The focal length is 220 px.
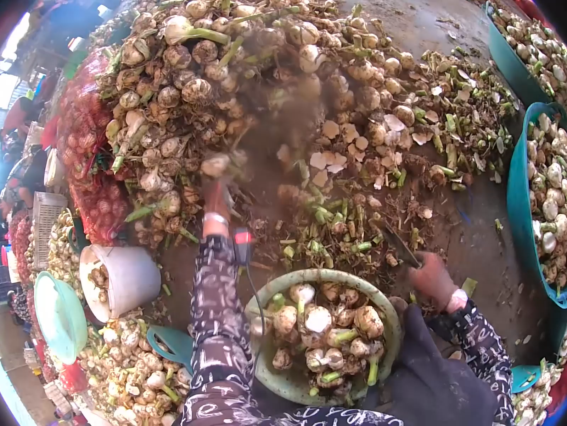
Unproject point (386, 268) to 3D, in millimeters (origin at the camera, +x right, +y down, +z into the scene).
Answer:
(245, 128, 467)

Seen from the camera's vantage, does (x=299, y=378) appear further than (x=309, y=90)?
Yes

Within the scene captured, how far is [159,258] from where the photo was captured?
25.83 inches

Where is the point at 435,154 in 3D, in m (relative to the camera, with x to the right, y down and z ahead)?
(0.388, -0.157, 0.447)

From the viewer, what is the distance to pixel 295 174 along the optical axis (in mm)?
537

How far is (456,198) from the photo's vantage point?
1.383ft

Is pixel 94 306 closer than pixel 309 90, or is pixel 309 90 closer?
pixel 309 90

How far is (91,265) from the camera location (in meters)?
0.506

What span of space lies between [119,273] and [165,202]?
0.247 m

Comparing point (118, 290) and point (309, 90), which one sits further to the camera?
point (118, 290)

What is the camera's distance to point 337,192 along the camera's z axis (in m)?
0.504

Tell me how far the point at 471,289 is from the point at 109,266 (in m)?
0.987

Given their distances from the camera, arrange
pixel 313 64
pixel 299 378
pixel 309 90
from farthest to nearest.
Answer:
pixel 299 378
pixel 309 90
pixel 313 64

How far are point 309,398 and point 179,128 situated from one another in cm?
75.0

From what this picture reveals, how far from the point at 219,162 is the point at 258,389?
21.42 inches

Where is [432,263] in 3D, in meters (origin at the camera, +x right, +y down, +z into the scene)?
(0.268, 0.086, 0.319)

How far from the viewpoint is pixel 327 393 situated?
387 millimetres

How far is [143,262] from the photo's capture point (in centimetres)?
57.6

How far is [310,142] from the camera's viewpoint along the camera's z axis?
499 mm

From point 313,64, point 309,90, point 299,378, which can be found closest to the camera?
point 313,64

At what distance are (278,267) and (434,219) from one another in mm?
411

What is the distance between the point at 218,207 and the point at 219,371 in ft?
1.013

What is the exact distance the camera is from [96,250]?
460mm
